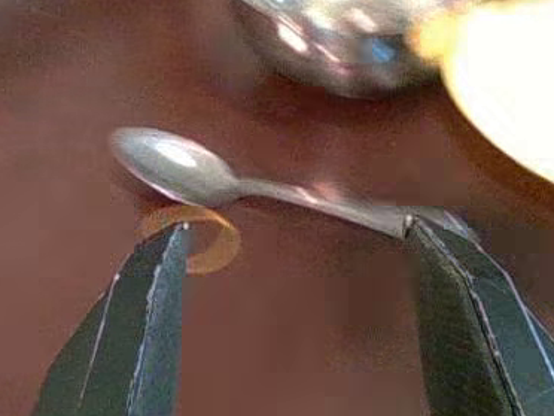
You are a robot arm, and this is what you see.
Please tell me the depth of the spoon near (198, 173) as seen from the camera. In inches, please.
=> 12 in
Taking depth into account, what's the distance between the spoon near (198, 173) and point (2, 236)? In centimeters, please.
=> 10 cm
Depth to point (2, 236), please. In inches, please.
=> 11 in
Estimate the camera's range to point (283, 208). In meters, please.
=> 0.31 m
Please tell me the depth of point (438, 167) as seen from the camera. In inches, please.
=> 13 in
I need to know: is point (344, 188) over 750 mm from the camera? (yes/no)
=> No
